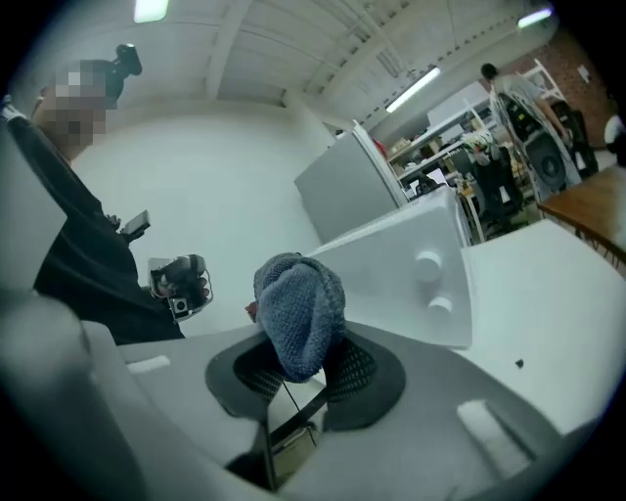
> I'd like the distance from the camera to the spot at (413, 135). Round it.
approximately 255 cm
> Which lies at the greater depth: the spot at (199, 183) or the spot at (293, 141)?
the spot at (293, 141)
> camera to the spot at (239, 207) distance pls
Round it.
approximately 84 cm
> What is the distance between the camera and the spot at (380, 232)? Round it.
approximately 23 cm
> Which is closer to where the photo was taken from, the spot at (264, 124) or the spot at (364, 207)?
the spot at (364, 207)
